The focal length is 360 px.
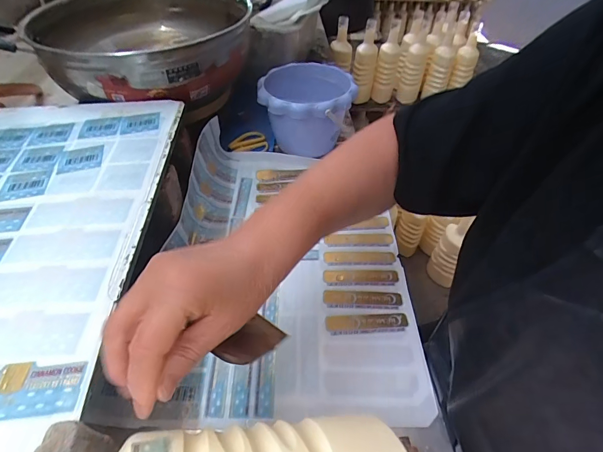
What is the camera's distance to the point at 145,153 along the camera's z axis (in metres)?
0.409

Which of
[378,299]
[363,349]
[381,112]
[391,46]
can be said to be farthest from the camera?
[381,112]

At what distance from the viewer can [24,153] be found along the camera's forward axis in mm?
415

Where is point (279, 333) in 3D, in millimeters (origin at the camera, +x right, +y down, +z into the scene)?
(-18, 87, 295)

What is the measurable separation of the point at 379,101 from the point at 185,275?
1362mm

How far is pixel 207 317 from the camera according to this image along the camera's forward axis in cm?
23.0

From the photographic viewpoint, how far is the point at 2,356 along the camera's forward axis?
0.257 m

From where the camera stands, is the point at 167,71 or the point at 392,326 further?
the point at 167,71

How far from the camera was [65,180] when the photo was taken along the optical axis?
1.251ft

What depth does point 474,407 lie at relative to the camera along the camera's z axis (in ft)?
0.832

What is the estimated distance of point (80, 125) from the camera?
454 mm

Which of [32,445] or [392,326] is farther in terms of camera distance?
[392,326]

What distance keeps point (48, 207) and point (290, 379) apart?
294 mm

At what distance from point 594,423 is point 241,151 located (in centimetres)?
54.7

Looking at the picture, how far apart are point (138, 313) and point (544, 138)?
27.5 centimetres

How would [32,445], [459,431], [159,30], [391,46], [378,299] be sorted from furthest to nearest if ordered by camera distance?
[391,46] → [159,30] → [378,299] → [459,431] → [32,445]

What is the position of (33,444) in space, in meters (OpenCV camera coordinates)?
(-0.164, 0.134, 0.222)

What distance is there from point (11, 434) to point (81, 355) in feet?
0.180

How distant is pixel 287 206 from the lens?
0.930 ft

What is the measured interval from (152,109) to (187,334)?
0.350m

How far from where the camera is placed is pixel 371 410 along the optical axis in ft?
1.156

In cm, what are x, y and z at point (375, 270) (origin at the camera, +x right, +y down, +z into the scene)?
(9.4, 5.6, 45.8)
